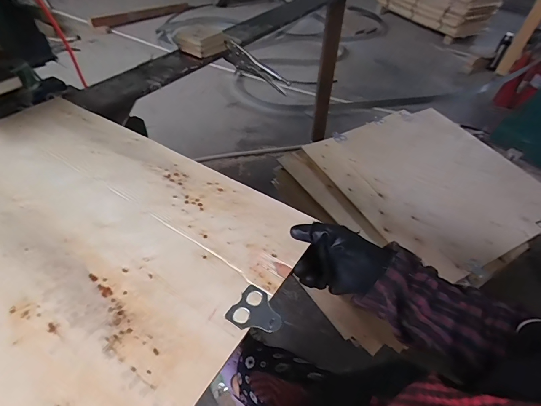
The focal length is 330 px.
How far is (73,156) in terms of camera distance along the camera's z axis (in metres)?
0.53

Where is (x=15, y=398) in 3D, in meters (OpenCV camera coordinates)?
(-0.225, 0.173, 0.289)

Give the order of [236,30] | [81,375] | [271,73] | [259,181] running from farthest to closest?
1. [259,181]
2. [236,30]
3. [271,73]
4. [81,375]

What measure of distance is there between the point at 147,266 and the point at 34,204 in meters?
0.20

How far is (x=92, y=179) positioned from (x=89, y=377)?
293 mm

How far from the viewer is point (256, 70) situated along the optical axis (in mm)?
874

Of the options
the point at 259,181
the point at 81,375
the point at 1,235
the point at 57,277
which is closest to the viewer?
the point at 81,375

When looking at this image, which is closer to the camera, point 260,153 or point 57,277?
point 57,277

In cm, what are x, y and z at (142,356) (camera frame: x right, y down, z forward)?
(-12.4, 14.8, 31.6)

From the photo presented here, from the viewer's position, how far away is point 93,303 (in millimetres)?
352

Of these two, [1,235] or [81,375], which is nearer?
[81,375]

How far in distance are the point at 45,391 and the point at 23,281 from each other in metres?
0.13

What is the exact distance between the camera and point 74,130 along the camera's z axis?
1.905 ft

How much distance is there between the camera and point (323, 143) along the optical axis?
46.15 inches

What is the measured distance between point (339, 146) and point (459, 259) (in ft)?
1.70

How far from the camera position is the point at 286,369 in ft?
2.14

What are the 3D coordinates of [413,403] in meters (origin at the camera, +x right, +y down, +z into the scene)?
(0.127, 0.178, 0.289)

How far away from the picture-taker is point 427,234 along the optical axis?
0.89 meters

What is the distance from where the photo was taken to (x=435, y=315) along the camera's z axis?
37.7 centimetres

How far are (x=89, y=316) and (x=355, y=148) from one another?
1005 mm

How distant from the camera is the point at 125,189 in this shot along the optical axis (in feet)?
1.57

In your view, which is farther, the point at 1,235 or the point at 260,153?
the point at 260,153

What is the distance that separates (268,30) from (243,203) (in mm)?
781
